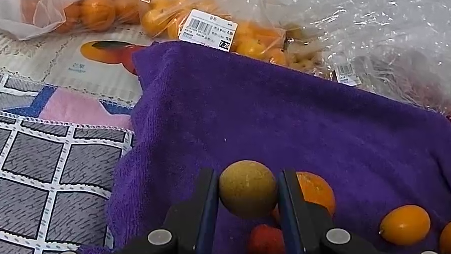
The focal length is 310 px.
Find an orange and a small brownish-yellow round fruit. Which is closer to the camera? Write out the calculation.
Orange: at (315, 193), depth ≈ 17.7 cm
Small brownish-yellow round fruit: at (248, 188), depth ≈ 10.8 cm
Compare the depths: 10.8 < 17.7
Closer: small brownish-yellow round fruit
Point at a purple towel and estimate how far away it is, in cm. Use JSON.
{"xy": [292, 128], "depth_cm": 27.0}
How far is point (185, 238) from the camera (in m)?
0.08
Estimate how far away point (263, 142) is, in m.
0.24
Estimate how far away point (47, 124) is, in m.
0.18
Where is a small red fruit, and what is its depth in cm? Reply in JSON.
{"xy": [266, 243], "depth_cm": 15.2}
